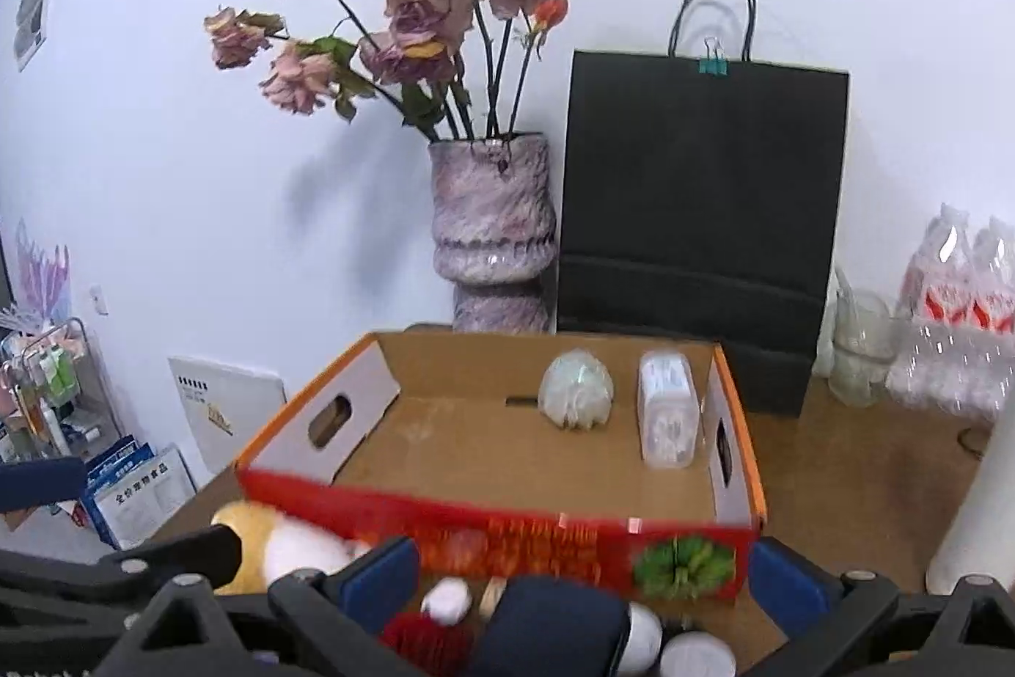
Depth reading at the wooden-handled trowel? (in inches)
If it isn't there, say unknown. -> unknown
